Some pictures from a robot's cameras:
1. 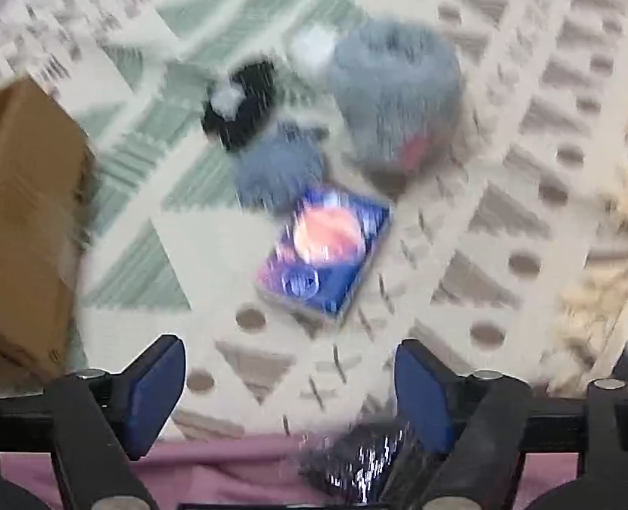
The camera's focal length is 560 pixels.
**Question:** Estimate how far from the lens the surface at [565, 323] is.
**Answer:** 10.3 inches

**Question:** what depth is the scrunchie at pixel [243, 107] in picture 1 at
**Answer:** 14.4 inches

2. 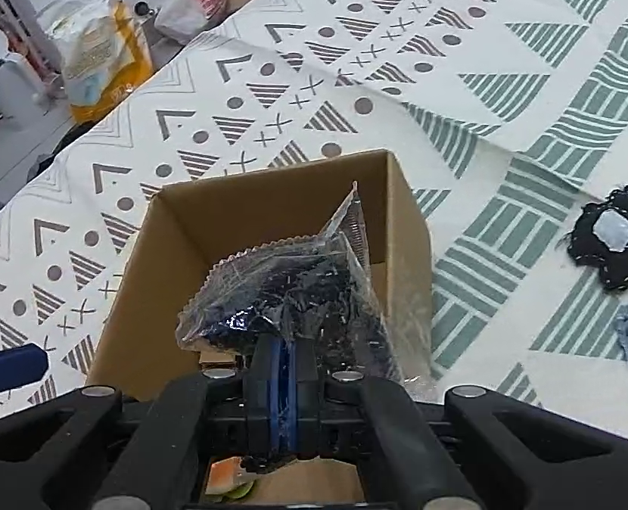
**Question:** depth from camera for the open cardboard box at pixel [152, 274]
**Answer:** 12.9 inches

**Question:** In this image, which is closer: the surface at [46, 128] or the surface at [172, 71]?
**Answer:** the surface at [172, 71]

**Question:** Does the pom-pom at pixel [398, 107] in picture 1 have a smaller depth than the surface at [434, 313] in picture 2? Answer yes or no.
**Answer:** yes

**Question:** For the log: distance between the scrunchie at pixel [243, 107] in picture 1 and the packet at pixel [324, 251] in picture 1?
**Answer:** 5.0 inches

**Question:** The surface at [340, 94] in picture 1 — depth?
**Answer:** 11.8 inches

